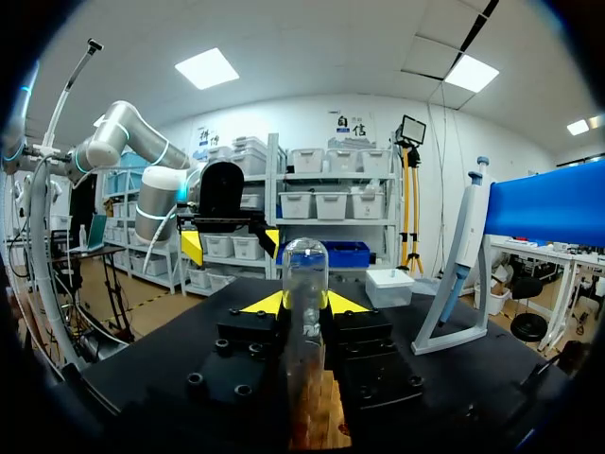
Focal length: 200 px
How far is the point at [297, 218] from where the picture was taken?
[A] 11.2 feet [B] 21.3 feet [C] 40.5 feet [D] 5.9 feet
[D] 5.9 feet
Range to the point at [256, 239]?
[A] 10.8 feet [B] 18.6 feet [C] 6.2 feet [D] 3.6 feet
[C] 6.2 feet
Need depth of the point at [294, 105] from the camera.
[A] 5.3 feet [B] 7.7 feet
[B] 7.7 feet
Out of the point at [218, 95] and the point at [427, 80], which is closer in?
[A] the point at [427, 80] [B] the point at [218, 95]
[A] the point at [427, 80]
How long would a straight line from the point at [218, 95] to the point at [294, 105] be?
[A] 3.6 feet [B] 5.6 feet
[A] 3.6 feet
